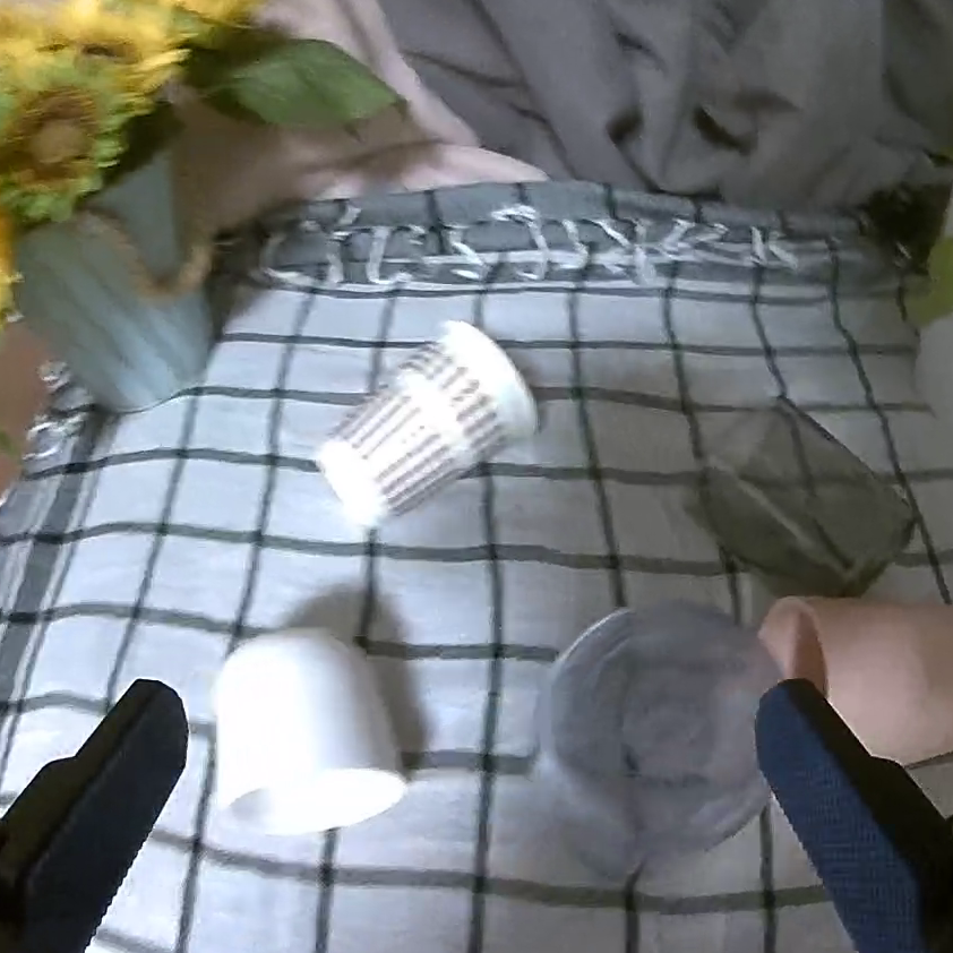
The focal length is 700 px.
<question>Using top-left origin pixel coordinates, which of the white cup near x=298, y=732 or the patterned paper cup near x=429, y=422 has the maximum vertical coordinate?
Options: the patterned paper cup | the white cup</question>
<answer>the white cup</answer>
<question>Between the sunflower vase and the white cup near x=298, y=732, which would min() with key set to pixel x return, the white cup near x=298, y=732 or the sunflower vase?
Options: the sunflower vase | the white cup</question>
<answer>the sunflower vase</answer>
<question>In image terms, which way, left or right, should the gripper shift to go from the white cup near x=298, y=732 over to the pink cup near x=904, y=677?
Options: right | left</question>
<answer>right</answer>
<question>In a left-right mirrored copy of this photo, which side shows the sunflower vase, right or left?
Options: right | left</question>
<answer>right</answer>
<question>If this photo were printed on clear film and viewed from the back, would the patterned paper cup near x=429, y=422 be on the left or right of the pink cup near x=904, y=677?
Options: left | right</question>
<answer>right</answer>
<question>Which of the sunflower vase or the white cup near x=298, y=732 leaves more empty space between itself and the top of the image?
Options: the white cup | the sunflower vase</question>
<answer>the white cup</answer>
